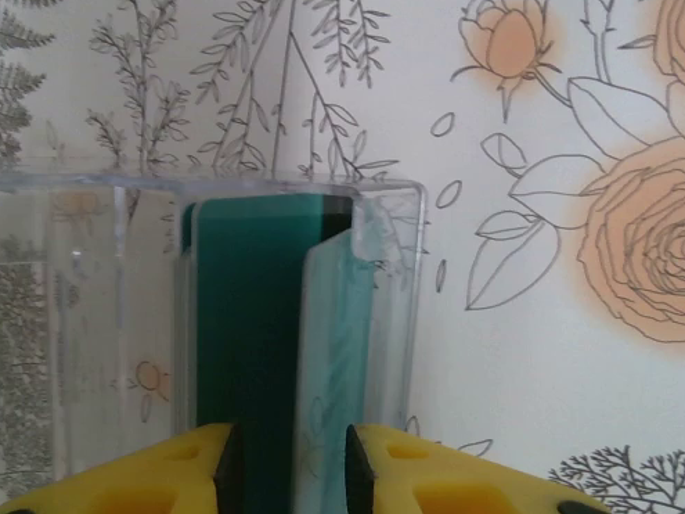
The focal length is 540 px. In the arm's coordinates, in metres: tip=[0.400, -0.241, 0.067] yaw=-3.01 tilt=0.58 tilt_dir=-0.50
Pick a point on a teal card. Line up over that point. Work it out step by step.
Teal card: pixel (253, 335)
Where the gripper would land: (315, 429)
Error right in the image ≈ -0.007 m
Error up in the image ≈ 0.020 m
Image right, in the arm's axes = (cos(yaw), sin(yaw)) = (cos(-3.01), sin(-3.01)) = (-0.991, -0.131)
Image up, in the arm's axes = (-sin(yaw), cos(yaw)) = (0.131, -0.991)
Move = error right * image right + error up * image up = -0.007 * (-0.991, -0.131) + 0.020 * (0.131, -0.991) = (0.010, -0.019) m
Target = tip + move = (0.400, -0.241) + (0.010, -0.019) = (0.410, -0.260) m
Distance to move = sqrt(0.010^2 + (-0.019)^2) = 0.021 m
Lined up before the move (within 0.02 m)? 0.021 >= 0.02, so no
